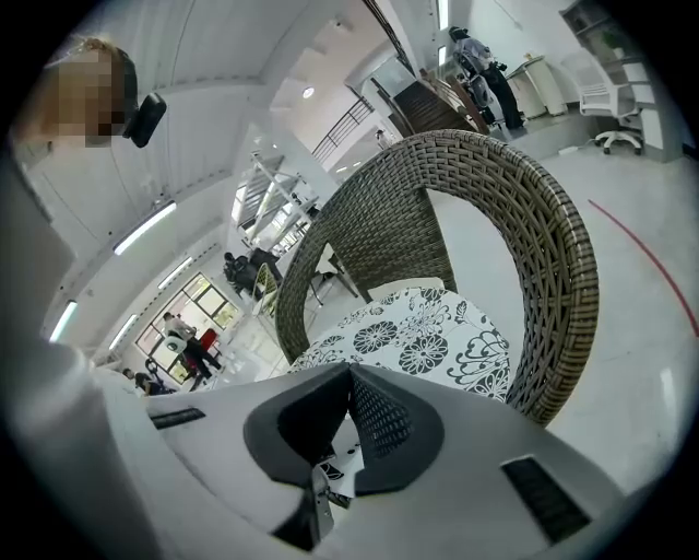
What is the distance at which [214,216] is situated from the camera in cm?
340.9

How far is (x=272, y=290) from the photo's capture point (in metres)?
1.48

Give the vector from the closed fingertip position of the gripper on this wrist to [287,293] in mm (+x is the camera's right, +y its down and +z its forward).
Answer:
(-169, -14, 335)

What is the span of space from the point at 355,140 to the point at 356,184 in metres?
8.15

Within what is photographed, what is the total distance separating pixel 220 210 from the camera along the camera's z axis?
134.45 inches

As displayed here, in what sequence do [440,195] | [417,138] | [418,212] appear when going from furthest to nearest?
[440,195] > [418,212] > [417,138]

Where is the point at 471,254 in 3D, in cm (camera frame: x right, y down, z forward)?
(72.1, -15.2, 85.5)

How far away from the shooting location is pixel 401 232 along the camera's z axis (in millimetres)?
307

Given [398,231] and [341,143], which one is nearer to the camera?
[398,231]

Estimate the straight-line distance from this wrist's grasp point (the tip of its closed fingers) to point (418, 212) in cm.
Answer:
25.7

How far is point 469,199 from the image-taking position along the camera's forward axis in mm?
156

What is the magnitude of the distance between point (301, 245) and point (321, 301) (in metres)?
1.45

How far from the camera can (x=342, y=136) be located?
6.00m

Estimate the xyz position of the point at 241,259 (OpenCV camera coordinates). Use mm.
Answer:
(-1632, -297, 2200)

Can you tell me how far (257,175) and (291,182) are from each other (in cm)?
51.0

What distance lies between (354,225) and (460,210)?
1.46 meters

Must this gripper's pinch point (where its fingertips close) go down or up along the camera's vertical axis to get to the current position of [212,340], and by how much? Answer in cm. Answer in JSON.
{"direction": "down", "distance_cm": 120.7}

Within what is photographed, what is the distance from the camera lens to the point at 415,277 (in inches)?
13.42

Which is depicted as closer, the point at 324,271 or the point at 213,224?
the point at 324,271

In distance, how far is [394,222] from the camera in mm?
307

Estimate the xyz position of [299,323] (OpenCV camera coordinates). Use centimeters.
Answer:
(-14.1, 12.1, 43.6)

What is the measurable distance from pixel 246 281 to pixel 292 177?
1.69 metres

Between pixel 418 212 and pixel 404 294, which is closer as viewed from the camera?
pixel 418 212

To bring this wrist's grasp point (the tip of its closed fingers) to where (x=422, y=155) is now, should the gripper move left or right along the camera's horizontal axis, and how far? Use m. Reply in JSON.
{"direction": "right", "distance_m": 0.108}

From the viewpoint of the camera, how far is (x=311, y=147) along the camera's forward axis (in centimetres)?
659.4

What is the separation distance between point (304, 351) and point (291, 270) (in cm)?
22.5

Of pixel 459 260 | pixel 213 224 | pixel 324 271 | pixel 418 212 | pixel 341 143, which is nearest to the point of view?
pixel 418 212
